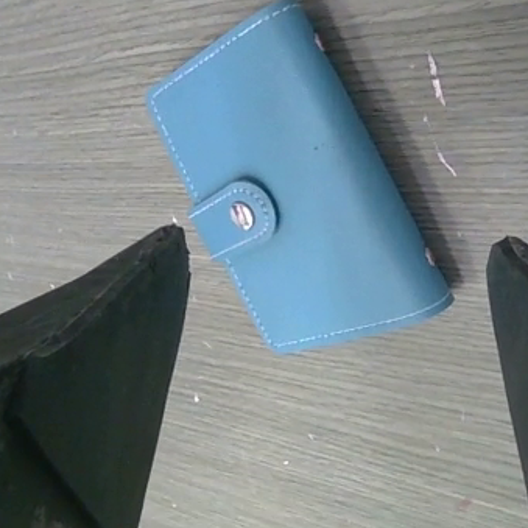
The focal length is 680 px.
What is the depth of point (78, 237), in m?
0.308
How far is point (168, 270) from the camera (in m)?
0.131
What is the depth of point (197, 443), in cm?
31.0
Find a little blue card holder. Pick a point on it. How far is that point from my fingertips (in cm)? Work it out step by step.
Where the fingertips would meet: at (337, 241), depth ≈ 14.9 cm
Little blue card holder: at (304, 223), depth ≈ 21.6 cm
Ahead = object depth − fingertip depth = 21.6 − 14.9 = 6.7 cm
Right of the fingertips ≈ -1.2 cm
Down from the fingertips ≈ 0.2 cm
Distance = √(ahead² + right² + down²) = √(6.7² + (-1.2)² + 0.2²) = 6.8 cm
